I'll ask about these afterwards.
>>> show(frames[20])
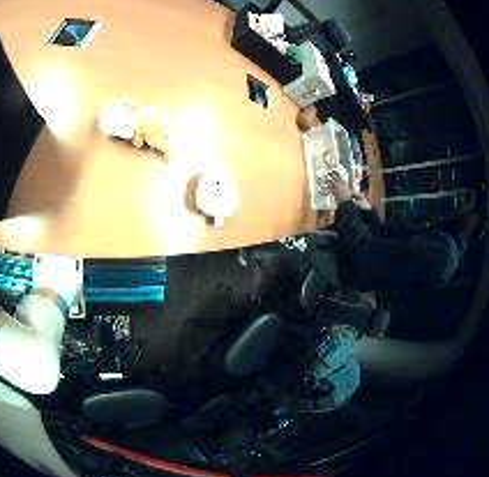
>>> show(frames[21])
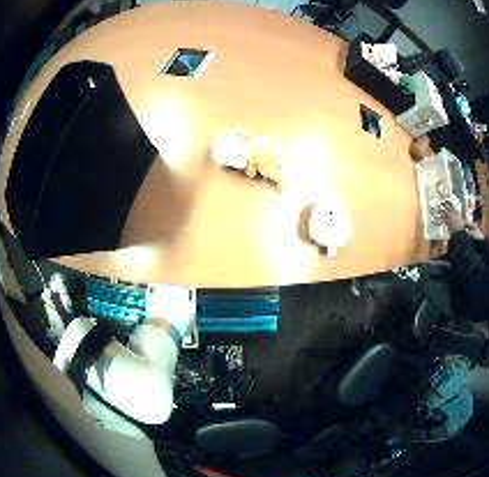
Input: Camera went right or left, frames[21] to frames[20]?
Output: right
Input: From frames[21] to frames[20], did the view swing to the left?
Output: no
